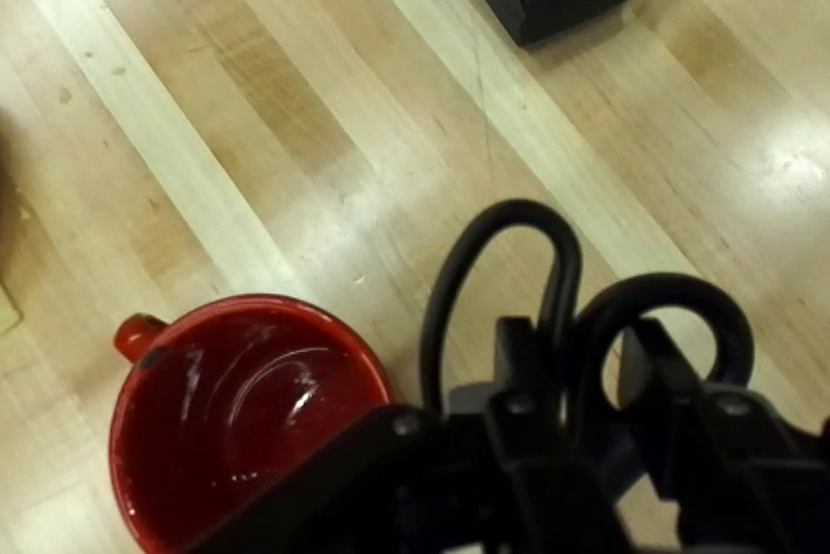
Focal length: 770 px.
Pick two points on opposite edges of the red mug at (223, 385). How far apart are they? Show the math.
Actual size: about 8.0 cm
Endpoints: (110, 469), (324, 312)
Size in pixels = sqrt((324 - 110)^2 + (469 - 312)^2) = 265 px
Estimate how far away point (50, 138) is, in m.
0.353
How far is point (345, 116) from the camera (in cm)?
34.1
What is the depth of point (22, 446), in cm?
32.6
